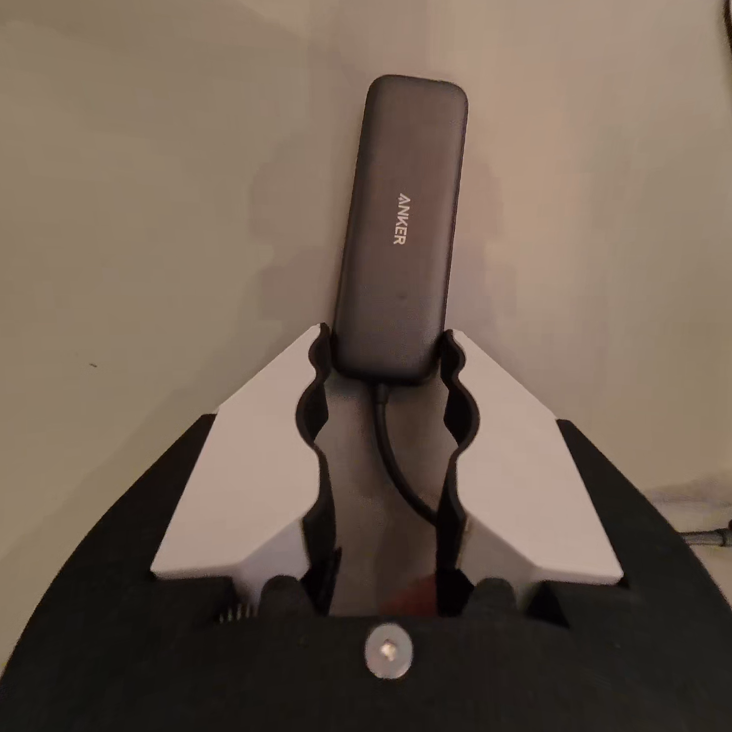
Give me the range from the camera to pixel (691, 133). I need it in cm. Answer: 16.6 centimeters
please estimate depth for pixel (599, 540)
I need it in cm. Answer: 6.4 centimeters
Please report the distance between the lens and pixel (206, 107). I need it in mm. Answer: 172 millimeters
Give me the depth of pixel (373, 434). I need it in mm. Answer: 158 millimeters
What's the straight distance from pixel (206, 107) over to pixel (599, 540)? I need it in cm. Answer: 20.0 centimeters
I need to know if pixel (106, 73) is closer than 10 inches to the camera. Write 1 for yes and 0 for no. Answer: 1
